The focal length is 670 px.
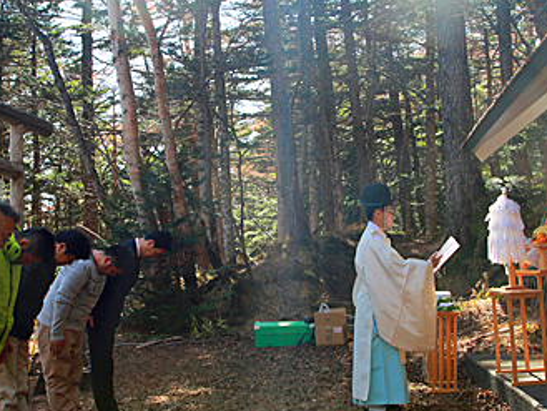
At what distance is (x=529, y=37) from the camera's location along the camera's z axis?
2497 centimetres

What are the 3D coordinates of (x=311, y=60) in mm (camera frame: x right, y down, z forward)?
(1289, -4882, 22546)

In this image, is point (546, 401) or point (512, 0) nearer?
point (546, 401)

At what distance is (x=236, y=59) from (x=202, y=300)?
9.14 meters

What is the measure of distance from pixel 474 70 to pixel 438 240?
13.7m

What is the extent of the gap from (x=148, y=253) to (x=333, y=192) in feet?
61.3

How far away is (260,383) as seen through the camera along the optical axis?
27.8 ft

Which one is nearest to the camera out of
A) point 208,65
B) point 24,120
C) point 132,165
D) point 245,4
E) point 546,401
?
point 546,401

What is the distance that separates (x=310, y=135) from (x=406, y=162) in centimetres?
460

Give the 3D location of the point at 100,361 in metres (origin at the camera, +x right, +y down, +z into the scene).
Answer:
(-1.57, 1.42, 6.01)

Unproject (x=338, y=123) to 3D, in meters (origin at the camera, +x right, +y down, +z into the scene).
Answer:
(2.76, -3.46, 28.40)

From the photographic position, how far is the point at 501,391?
20.4ft

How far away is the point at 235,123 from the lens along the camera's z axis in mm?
26392

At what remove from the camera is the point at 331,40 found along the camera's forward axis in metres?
30.3

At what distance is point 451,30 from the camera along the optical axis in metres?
13.4

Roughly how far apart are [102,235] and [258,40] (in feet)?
34.8

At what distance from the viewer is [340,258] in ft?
53.4

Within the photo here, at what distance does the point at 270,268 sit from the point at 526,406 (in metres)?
10.3

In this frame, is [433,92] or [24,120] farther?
[433,92]

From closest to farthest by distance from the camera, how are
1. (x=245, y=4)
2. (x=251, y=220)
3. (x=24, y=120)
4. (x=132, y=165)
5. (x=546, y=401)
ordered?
(x=546, y=401), (x=24, y=120), (x=132, y=165), (x=245, y=4), (x=251, y=220)

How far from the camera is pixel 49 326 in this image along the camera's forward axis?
558 centimetres

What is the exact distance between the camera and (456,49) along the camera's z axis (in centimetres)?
1336

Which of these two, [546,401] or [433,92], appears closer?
[546,401]
